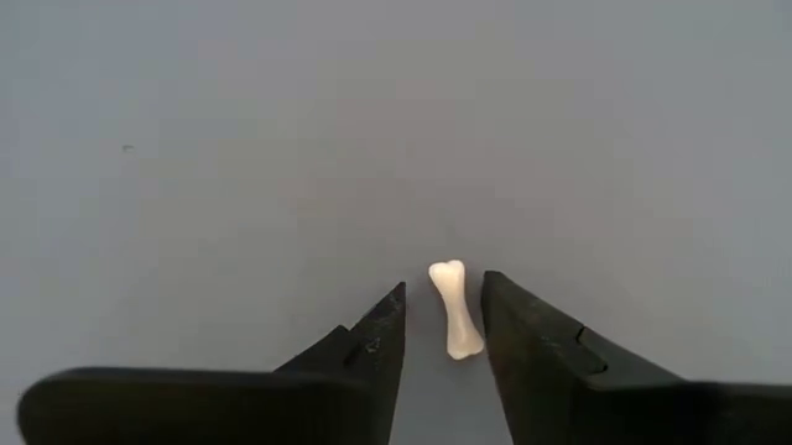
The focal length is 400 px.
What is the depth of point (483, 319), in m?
0.103
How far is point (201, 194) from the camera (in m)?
0.108
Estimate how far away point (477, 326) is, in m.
0.104
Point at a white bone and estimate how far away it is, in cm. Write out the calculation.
Position in the image: (447, 272)
Opposite edges: (443, 262), (467, 354)
Apparent span = sqrt((467 - 443)^2 + (354 - 262)^2) = 95 px
Actual span ≈ 2.4 cm
Depth = focal length * actual span / apparent span = 400 * 2.4 / 95 = 10.1 cm
